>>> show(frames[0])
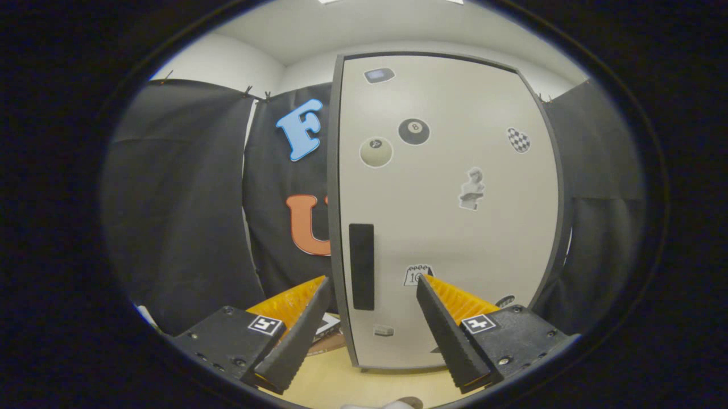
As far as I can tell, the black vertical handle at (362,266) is 257 mm from the camera.
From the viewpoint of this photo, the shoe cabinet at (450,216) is 229 mm away.
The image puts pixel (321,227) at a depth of 899 mm.
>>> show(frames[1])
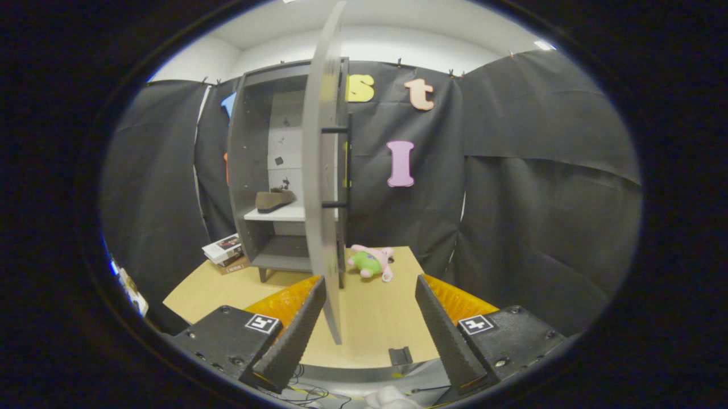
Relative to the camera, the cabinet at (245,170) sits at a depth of 563 mm.
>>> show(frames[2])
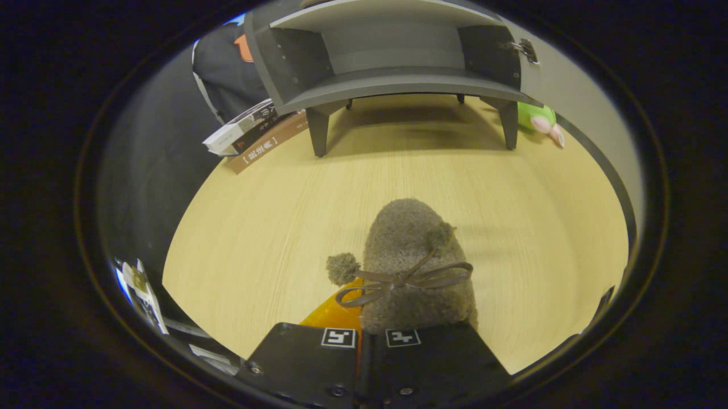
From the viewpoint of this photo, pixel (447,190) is 209 mm away.
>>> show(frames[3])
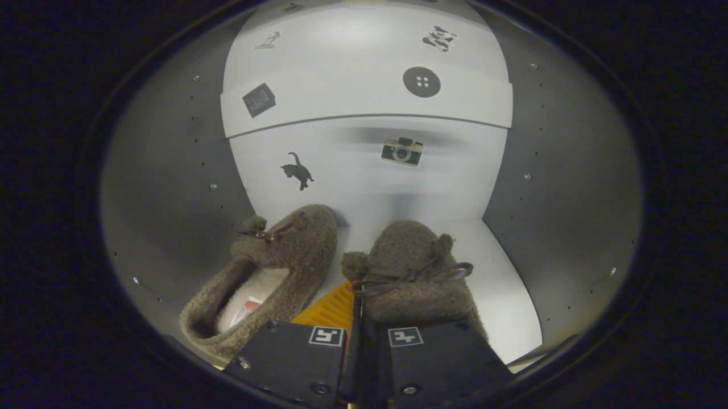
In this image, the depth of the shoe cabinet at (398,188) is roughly 222 mm.
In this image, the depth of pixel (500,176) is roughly 200 mm.
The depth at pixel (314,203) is 236 mm.
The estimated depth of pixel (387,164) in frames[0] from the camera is 238 mm.
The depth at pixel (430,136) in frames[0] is 221 mm.
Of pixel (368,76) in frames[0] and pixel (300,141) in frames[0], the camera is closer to pixel (368,76) in frames[0].
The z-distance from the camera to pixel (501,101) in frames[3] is 137 mm.
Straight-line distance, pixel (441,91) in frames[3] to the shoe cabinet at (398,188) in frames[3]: 142 mm.
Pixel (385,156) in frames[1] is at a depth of 974 mm.
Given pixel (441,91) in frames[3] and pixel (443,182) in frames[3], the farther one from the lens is pixel (443,182) in frames[3].
